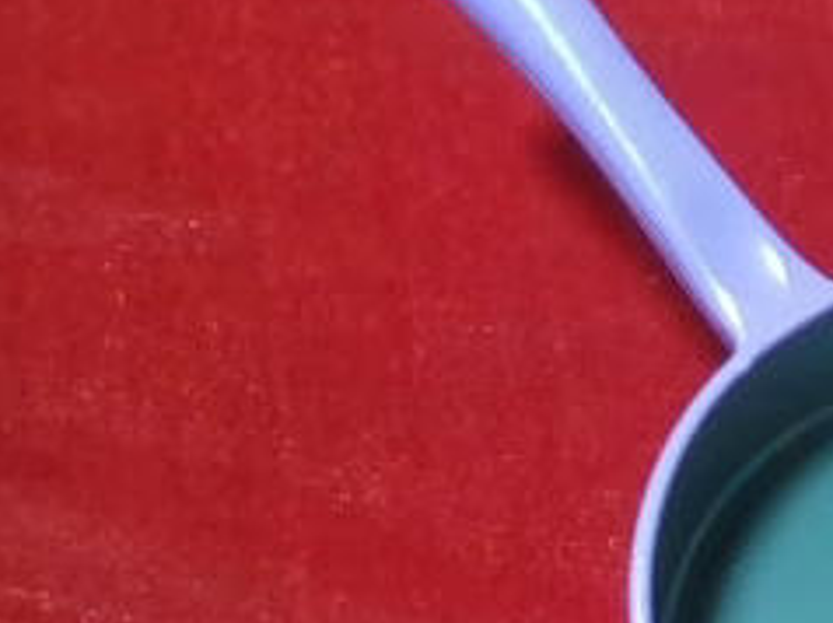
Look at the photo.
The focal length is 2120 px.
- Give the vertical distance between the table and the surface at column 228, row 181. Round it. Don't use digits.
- Zero centimetres.
